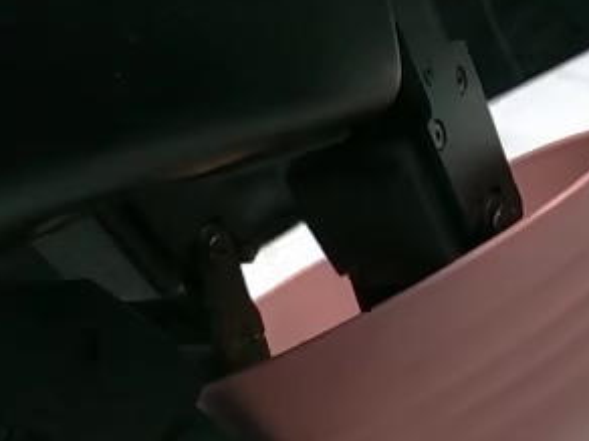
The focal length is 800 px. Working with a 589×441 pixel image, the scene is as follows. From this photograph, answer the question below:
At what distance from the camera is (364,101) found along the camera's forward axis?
3.60 inches

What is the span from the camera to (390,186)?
121 millimetres

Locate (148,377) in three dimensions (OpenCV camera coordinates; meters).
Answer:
(-0.018, 0.020, 0.103)

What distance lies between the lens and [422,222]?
122mm

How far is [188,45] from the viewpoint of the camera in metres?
0.07

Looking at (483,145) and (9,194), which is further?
(483,145)

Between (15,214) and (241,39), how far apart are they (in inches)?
1.05

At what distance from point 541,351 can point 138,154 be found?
78 millimetres

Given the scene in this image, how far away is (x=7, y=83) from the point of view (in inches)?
2.54

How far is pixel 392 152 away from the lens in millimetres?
117

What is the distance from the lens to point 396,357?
117 mm

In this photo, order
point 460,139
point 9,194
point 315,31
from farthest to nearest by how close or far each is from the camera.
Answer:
point 460,139, point 315,31, point 9,194

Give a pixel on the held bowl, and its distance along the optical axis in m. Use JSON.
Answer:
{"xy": [464, 373], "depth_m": 0.119}

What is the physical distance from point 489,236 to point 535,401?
1.11 inches

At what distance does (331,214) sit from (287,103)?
0.161ft

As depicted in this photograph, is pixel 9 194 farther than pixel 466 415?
No

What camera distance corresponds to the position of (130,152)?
71 mm

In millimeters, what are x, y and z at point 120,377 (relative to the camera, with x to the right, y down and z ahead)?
(-21, 19, 99)
